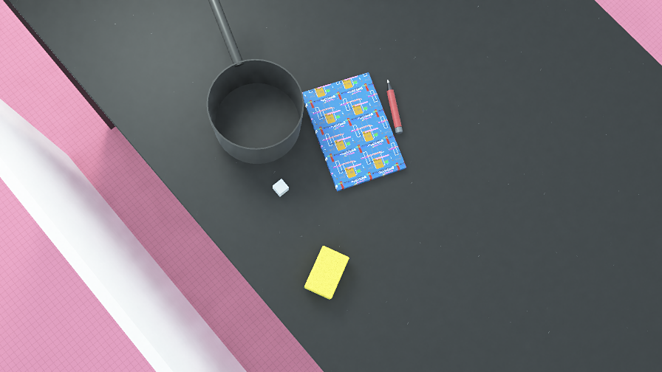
how far apart the pot at pixel [253, 104] and the surface at [292, 80]
Use cm.
Answer: 13 cm
how about the block at pixel [280, 187], is it farther than 200 cm from the camera
Write 1 for yes and 0 for no.
Answer: 0
Camera distance of the surface at [292, 80] (cm)?
Answer: 124 cm
Range to the book at pixel [353, 131] (cm)?
Answer: 133 cm
Tell me which of the marker at pixel [394, 109] and the surface at [273, 322] sits nearer to the lens.
Answer: the marker at pixel [394, 109]
Guess how far the pot at pixel [253, 104] is from the lens. Use cm.
Answer: 133 cm
what depth is the surface at [111, 71] at
Use cm.
Answer: 133 cm
Is the surface at [347, 146] at less than 200 cm from the camera? Write 1 for yes and 0 for no.
Answer: 1
